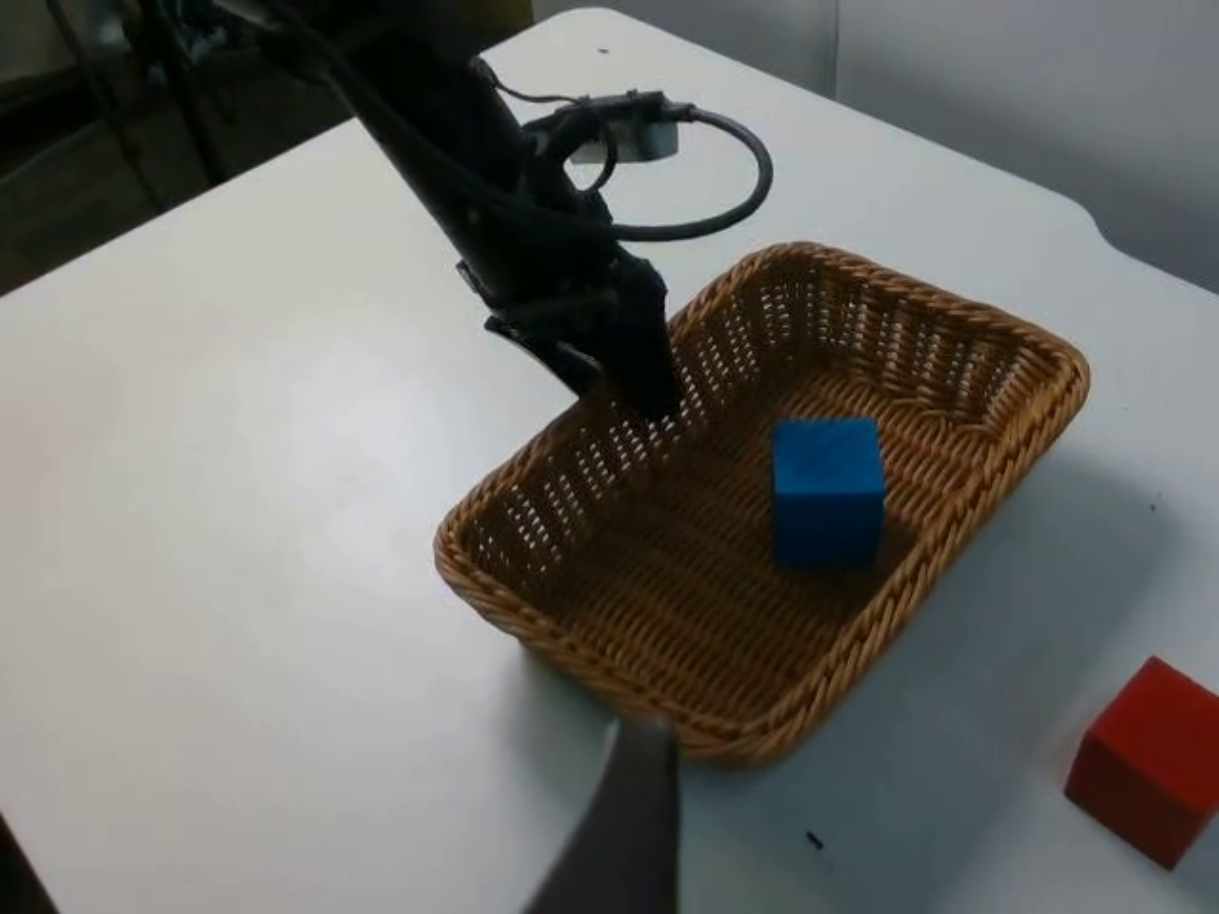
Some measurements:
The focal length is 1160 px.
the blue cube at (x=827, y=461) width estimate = 2 inches
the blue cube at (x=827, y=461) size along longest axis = 3 inches
